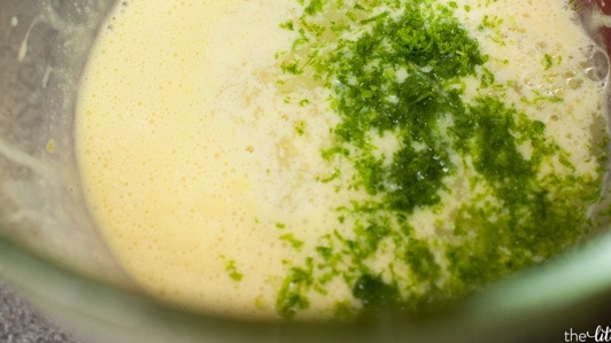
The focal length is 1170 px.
Camera-to-creamy yellow batter near (265, 126) range? A rough figure will do.
Answer: 311mm
